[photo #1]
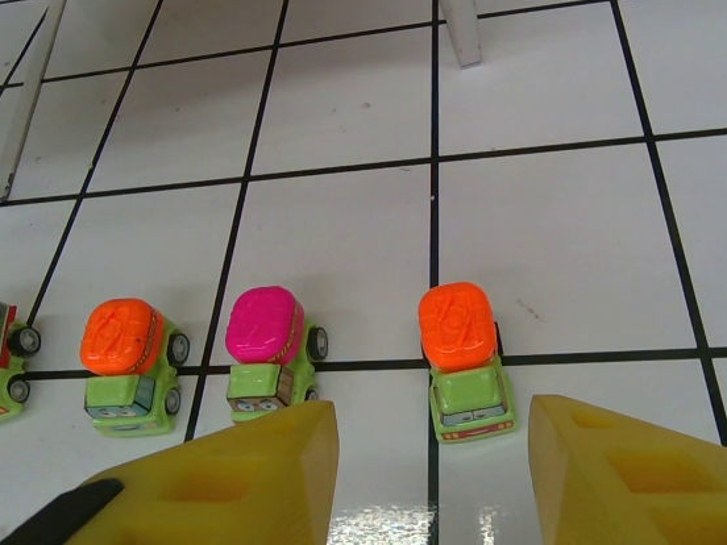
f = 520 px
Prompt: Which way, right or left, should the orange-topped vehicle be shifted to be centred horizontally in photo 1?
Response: right

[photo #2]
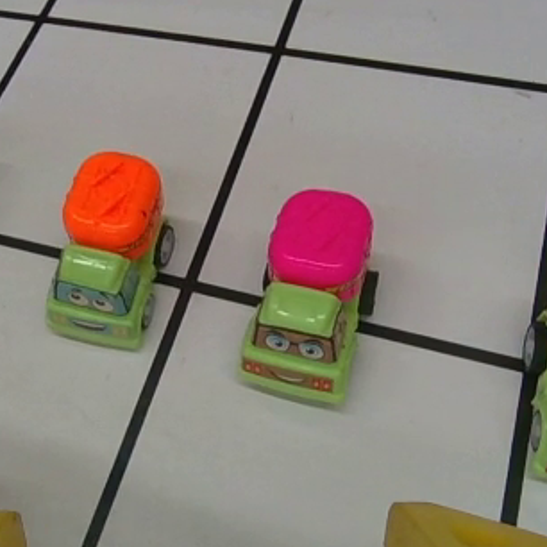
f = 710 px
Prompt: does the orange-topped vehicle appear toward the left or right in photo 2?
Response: left

